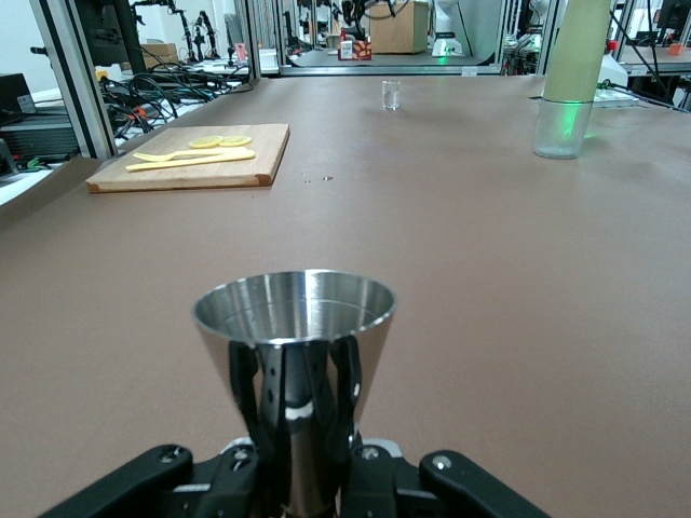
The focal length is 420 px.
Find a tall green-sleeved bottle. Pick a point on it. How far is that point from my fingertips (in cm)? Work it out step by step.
Where the fingertips would meet: at (323, 421), depth ≈ 16.4 cm
Tall green-sleeved bottle: at (579, 48), depth ≈ 57.4 cm
Ahead = object depth - fingertip depth = 57.4 - 16.4 = 41.0 cm
Right of the fingertips ≈ 32.8 cm
Down from the fingertips ≈ -36.1 cm
Distance = √(ahead² + right² + down²) = √(41.0² + 32.8² + (-36.1)²) = 63.7 cm
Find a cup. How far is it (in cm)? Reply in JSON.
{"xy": [390, 86], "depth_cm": 111.7}
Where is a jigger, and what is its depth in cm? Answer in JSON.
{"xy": [288, 355], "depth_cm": 8.9}
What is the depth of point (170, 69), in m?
1.434
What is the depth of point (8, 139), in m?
0.653
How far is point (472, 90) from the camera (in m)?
1.342
